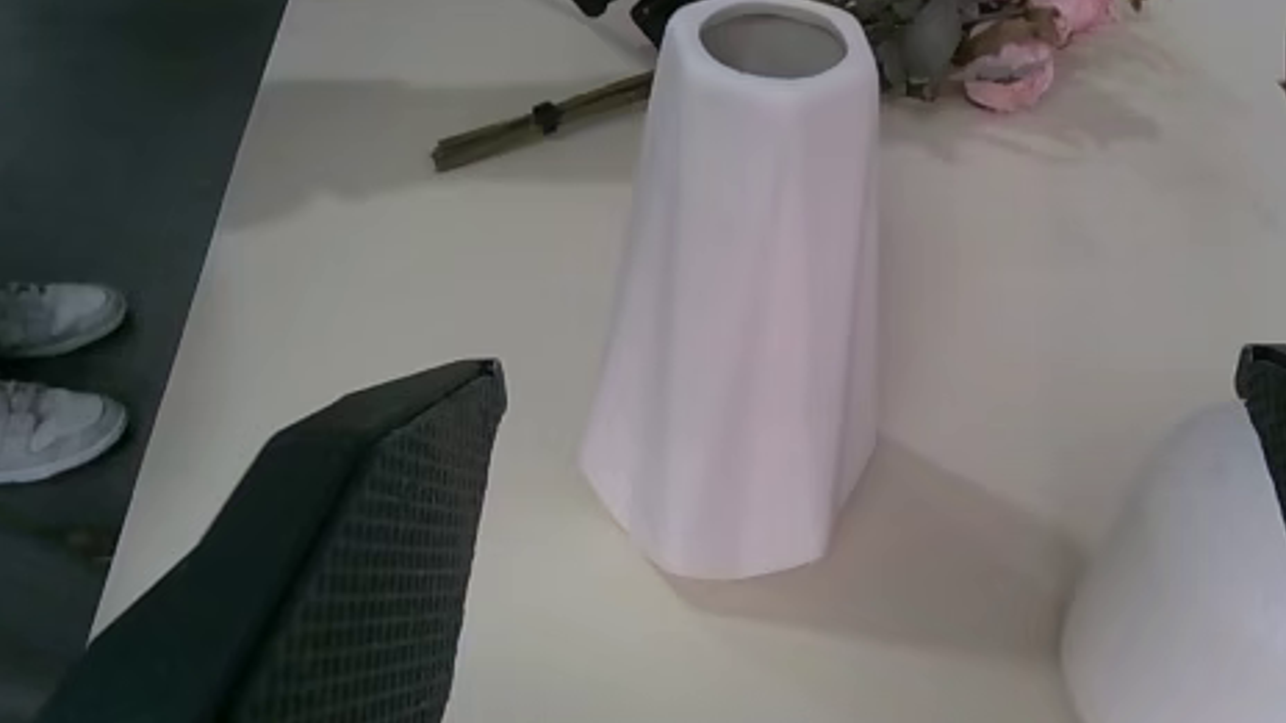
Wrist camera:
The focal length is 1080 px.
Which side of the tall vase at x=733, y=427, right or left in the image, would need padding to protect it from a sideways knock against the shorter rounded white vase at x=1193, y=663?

right

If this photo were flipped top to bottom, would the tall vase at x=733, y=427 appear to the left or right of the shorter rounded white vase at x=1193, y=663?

left

